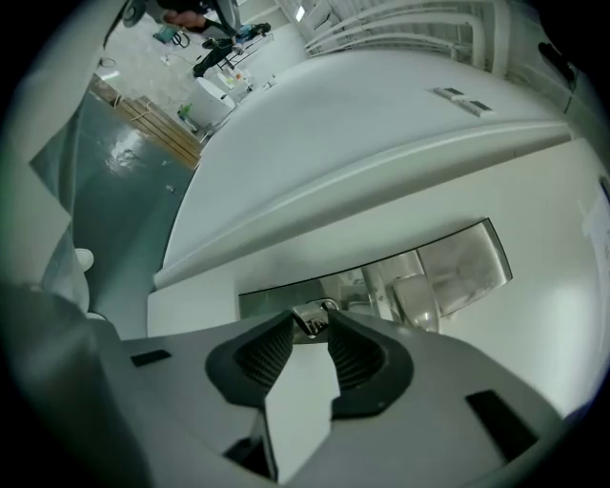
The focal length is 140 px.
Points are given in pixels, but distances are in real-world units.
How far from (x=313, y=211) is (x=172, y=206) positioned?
3.456 feet

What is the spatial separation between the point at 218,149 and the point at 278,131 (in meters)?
0.709

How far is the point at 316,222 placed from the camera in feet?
0.743

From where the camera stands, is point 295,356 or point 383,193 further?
point 383,193

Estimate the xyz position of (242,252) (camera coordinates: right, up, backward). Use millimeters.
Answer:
(-127, -21, -275)

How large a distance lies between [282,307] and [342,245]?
104mm

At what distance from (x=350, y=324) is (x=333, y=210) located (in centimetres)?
17.4

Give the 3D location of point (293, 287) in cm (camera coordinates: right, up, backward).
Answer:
(-1.6, -5.5, -16.9)

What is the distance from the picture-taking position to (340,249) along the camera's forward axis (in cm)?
16.7

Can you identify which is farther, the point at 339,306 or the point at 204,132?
the point at 204,132

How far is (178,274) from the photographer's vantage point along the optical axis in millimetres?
448

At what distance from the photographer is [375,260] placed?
0.145 m

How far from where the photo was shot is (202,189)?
0.635 meters

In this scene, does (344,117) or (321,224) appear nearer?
(321,224)

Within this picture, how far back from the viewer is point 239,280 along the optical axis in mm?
223

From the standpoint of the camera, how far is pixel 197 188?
0.697 m

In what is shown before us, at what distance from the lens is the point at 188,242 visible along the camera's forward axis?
0.477 m

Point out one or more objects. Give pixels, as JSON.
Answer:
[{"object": "steel lock plate", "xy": [448, 268]}, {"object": "key", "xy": [311, 317]}]
